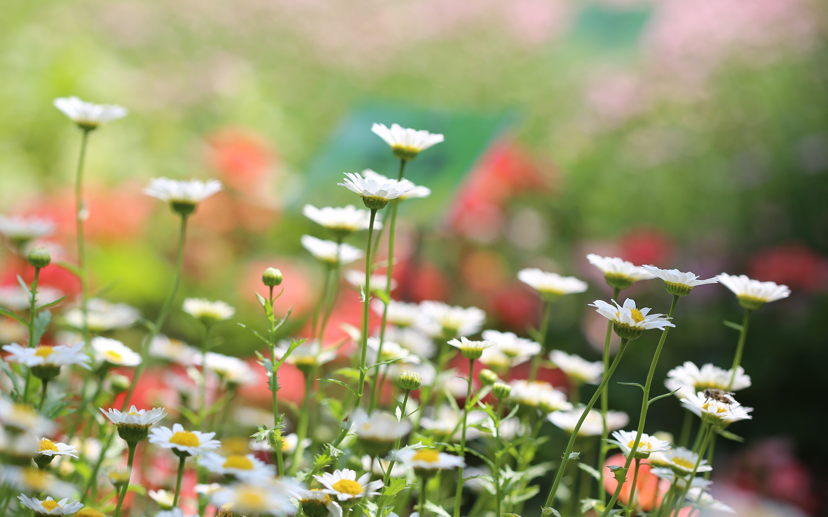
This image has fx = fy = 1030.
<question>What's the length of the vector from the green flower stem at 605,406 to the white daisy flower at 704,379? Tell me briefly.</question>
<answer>Close to 54mm.</answer>
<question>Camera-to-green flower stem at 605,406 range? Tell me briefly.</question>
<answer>About 476mm.</answer>
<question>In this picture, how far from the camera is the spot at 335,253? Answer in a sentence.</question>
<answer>The camera is 523mm from the spot at 335,253.</answer>
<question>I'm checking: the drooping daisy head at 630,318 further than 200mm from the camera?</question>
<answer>Yes.</answer>
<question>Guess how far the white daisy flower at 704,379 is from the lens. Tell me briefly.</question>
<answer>Roughly 492mm from the viewpoint.</answer>
